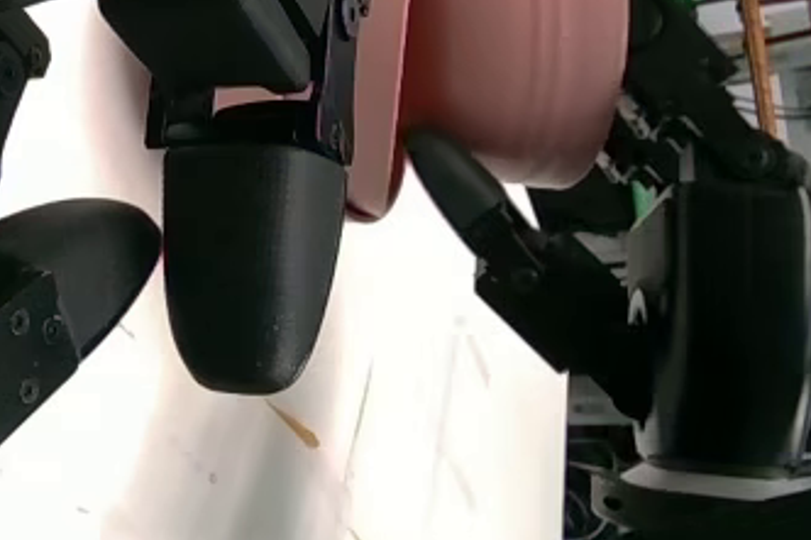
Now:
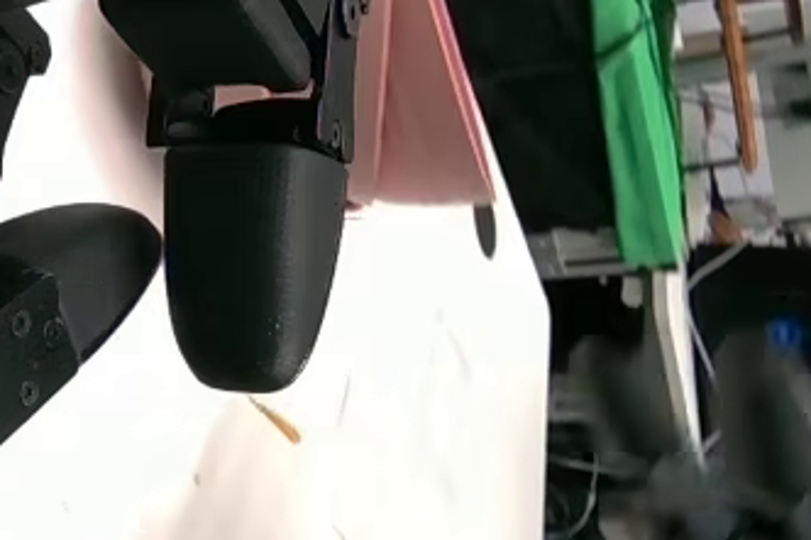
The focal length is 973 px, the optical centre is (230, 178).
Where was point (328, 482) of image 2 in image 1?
[345, 486]
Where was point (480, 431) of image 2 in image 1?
[498, 435]
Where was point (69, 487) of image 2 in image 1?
[84, 490]
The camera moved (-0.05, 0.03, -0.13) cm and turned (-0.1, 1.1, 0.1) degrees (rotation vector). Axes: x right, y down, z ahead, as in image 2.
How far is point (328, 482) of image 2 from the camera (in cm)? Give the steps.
In image 1: (345, 486)
Lens distortion: small
Without the rotation = (345, 486) rotated by (0.1, -1.1, -0.1) degrees = (327, 483)
Disparity in x = 327 - 328 = -1 px, too small to triangulate
Depth by eye ≈ 42.0 cm
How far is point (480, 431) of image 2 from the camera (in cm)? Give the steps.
In image 1: (498, 435)
Lens distortion: small
Without the rotation = (498, 435) rotated by (0.1, -1.1, -0.1) degrees = (478, 431)
Disparity in x = 478 - 480 = -2 px, too small to triangulate
Depth by eye ≈ 64.3 cm
